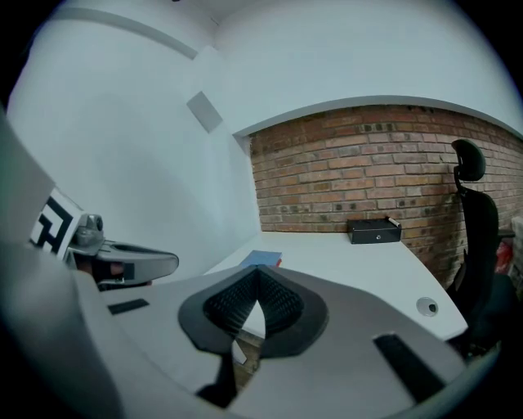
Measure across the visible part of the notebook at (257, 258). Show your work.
Physical span ≈ 16.2 cm
Endpoints: (243, 259), (281, 258)
Apparent span = √((281 - 243)² + (259 - 258)²) = 38 px
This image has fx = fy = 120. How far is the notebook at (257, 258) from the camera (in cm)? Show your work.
Depth = focal length × physical span / apparent span = 120 × 16.2 / 38 = 51.2 cm
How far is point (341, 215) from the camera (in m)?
0.616
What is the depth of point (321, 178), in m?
0.642
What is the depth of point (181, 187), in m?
0.568
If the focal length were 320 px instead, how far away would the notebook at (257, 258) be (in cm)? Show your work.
Depth = focal length × physical span / apparent span = 320 × 16.2 / 38 = 136.4 cm
